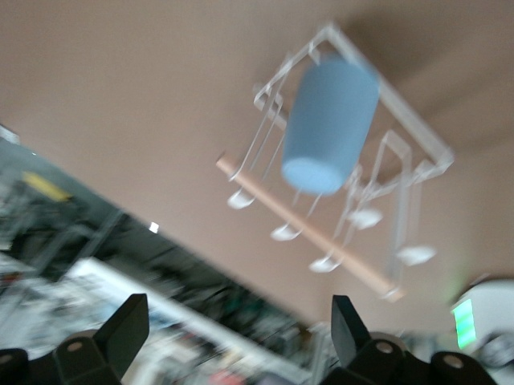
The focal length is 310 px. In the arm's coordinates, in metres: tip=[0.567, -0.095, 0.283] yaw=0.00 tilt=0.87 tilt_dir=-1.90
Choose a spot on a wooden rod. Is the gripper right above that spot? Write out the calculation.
Wooden rod: at (384, 286)
Where the gripper would land: (302, 156)
Error right in the image ≈ 0.107 m
Error up in the image ≈ -0.154 m
Image right, in the arm's axes = (cos(yaw), sin(yaw)) = (cos(0.00), sin(0.00)) = (1.000, 0.000)
Image up, in the arm's axes = (-sin(yaw), cos(yaw)) = (0.000, 1.000)
Move = error right * image right + error up * image up = 0.107 * (1.000, 0.000) + (-0.154) * (0.000, 1.000) = (0.107, -0.154) m
Goal = tip + move = (0.567, -0.095) + (0.107, -0.154) = (0.674, -0.249) m
Distance to move = sqrt(0.107^2 + (-0.154)^2) = 0.188 m
Lined up (within 0.02 m)? 0.188 >= 0.02, so no
